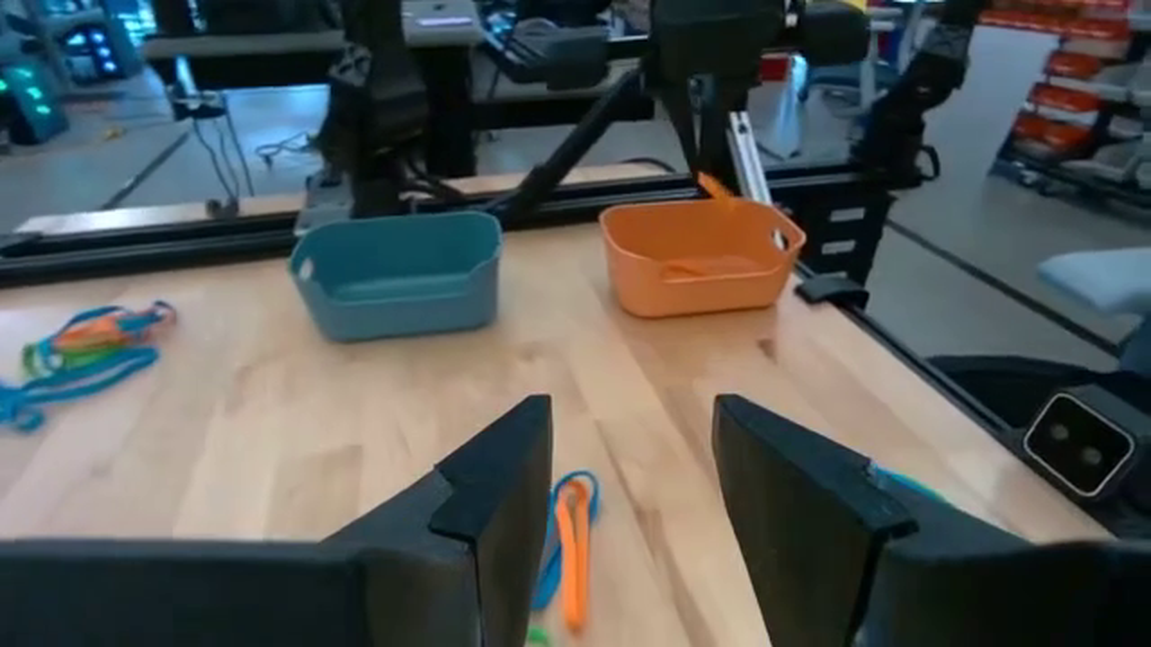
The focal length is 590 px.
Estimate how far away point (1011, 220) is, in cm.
265.5
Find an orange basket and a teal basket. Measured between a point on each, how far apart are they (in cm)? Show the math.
Orange basket: pixel (702, 252), depth ≈ 53.3 cm
Teal basket: pixel (392, 275), depth ≈ 49.9 cm
Gap across the image ≈ 27.3 cm
Depth gap = 53.3 - 49.9 = 3.4 cm
Distance = √(gap across the image² + depth gap²) = √(27.3² + 3.4²) = 27.5 cm
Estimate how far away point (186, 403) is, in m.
0.380
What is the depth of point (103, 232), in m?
0.566
